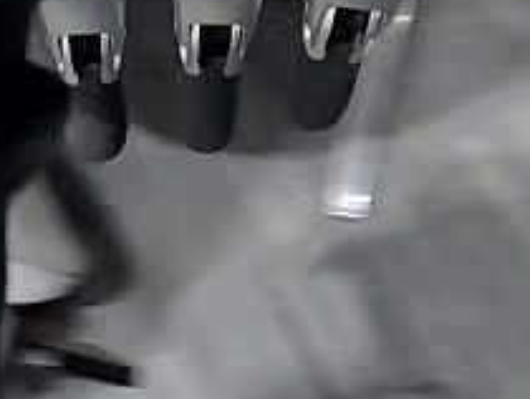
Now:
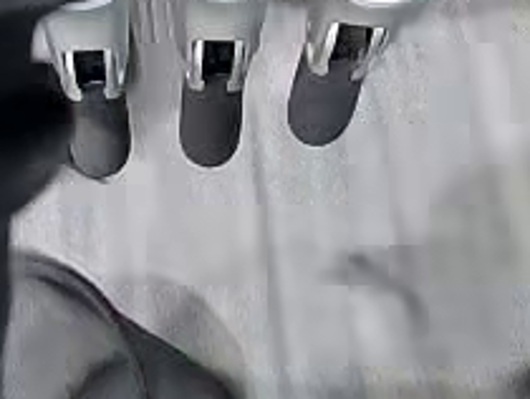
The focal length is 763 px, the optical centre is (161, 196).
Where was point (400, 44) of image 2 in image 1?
[388, 164]
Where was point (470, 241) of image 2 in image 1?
out of view
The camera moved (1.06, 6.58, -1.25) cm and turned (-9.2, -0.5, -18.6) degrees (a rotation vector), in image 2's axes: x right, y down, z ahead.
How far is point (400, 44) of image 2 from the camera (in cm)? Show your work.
Match in image 1: (388, 164)
Lens distortion: small
Corrected for the turn = (388, 164) rotated by (9.2, 0.5, 18.6) degrees = (416, 118)
Shift in y = 118 - 44 = 74 px
Pixels from centre = 118 - 196 = -78 px
Depth = (focal length * move down - pixels from centre * move ahead) / shift = (763 * 6.58 - (-78) * (-1.25)) / 74 = (5020.54 - 97.5) / 74 = 4923.04 / 74 = 66.5 cm
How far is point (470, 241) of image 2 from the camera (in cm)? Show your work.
Match in image 1: out of view, so can't triangulate
Depth ≈ 59.4 cm
